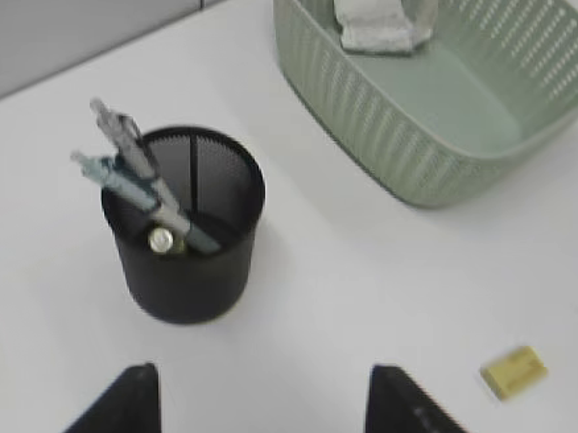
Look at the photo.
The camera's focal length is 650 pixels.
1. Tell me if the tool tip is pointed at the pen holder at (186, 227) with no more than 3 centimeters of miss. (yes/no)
no
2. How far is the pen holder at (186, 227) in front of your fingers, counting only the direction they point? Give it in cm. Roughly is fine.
19
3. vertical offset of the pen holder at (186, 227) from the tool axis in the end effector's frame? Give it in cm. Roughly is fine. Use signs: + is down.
4
